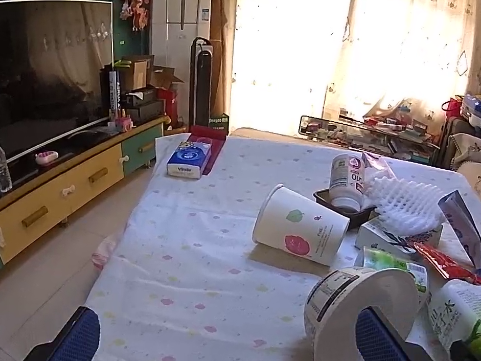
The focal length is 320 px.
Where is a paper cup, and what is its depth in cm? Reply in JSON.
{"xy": [292, 224], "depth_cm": 30.2}
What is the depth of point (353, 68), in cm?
245.1
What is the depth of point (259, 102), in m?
2.879
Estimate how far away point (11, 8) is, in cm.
100.5
